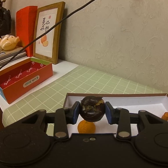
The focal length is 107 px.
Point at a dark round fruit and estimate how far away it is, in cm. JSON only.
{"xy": [92, 110], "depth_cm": 13.0}
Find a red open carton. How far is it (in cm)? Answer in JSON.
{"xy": [23, 80], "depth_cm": 30.5}
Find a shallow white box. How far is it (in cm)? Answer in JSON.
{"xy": [124, 98], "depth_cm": 29.4}
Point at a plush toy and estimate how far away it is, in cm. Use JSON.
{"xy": [7, 42], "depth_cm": 54.1}
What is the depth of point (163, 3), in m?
0.270
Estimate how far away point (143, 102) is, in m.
0.308
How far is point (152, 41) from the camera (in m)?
0.362
